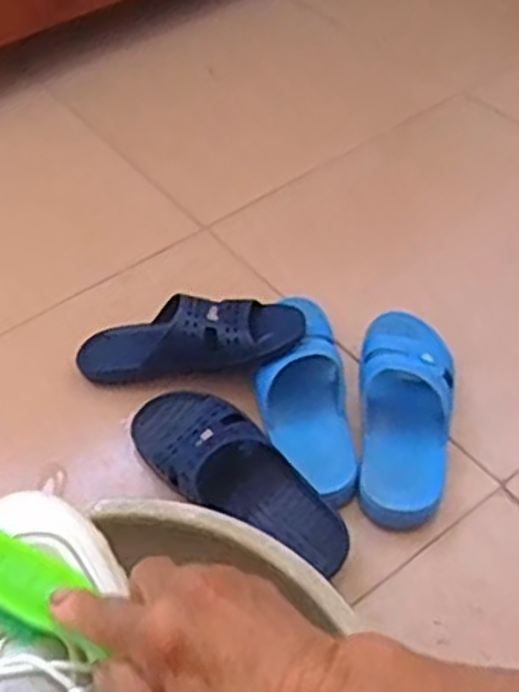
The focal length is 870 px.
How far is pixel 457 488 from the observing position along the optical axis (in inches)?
34.50

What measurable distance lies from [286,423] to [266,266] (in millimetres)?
257

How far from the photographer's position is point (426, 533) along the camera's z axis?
2.789ft

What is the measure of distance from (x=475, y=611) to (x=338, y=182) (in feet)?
1.873

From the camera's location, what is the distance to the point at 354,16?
4.827ft

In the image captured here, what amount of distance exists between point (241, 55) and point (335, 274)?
482mm

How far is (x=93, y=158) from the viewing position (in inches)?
47.50

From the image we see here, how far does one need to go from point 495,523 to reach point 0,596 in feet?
1.898

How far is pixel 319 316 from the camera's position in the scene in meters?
0.964

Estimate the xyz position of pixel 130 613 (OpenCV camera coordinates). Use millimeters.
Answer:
(-51, 105, 351)

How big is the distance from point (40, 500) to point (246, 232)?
27.31 inches

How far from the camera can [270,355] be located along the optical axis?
91.1 centimetres

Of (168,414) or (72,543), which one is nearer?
(72,543)

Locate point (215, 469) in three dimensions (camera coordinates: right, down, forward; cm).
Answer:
(-4.2, 11.8, 84.3)

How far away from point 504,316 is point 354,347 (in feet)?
0.597

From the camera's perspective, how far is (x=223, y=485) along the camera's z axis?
2.750ft

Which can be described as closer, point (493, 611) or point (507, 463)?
point (493, 611)

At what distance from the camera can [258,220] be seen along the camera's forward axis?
111.5 centimetres

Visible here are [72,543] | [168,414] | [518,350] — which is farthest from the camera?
[518,350]

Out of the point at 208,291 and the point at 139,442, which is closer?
the point at 139,442

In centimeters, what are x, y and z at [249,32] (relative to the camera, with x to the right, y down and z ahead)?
(-1.5, -51.2, 138.4)

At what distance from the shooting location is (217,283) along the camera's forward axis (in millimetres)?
1052

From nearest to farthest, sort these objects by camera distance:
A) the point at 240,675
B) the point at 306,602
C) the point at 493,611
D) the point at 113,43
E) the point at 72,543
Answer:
1. the point at 240,675
2. the point at 72,543
3. the point at 306,602
4. the point at 493,611
5. the point at 113,43
